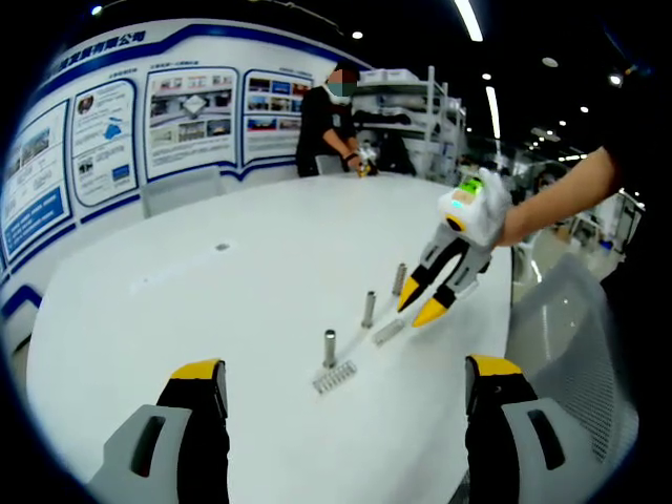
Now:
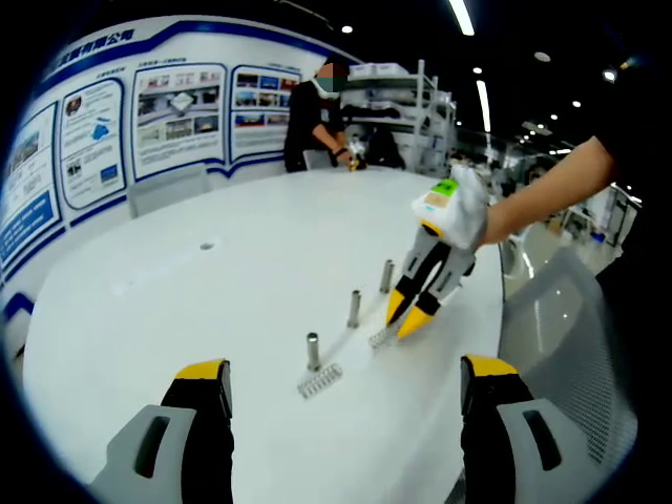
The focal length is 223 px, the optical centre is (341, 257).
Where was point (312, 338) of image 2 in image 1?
[329, 335]
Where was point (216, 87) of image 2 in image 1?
[229, 91]
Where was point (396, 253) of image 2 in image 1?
[408, 257]
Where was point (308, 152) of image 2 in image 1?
[320, 157]
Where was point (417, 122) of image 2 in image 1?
[427, 128]
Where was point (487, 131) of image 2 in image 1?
[497, 138]
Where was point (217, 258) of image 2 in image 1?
[232, 259]
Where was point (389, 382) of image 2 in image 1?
[401, 380]
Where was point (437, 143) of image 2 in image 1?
[447, 149]
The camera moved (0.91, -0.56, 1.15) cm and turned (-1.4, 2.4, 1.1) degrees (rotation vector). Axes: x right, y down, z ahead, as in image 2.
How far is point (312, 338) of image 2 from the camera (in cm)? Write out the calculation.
Same point in image 1: (329, 335)
Lens distortion: small
Corrected for the turn = (329, 335) rotated by (1.4, -2.4, -1.1) degrees = (321, 329)
Shift in x = 321 − 312 = 9 px, too small to triangulate
Depth by eye ≈ 20.5 cm
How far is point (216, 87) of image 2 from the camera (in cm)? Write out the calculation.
Same point in image 1: (229, 91)
Lens distortion: too large to triangulate
Depth by eye ≈ 143.1 cm
